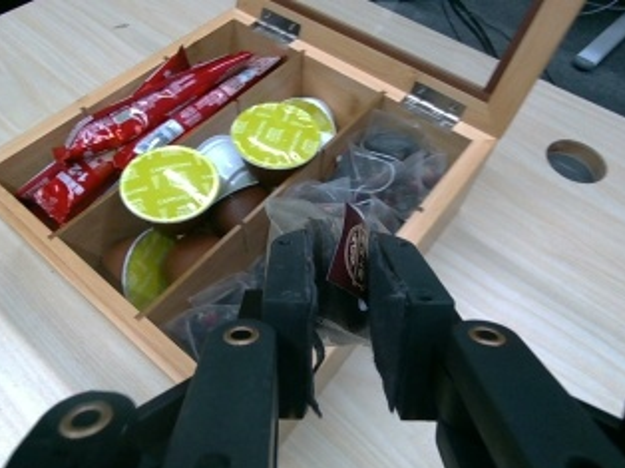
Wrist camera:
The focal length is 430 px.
[request] need width of one of the yellow-lidded capsules
[reply] I'd say 2.1 in.
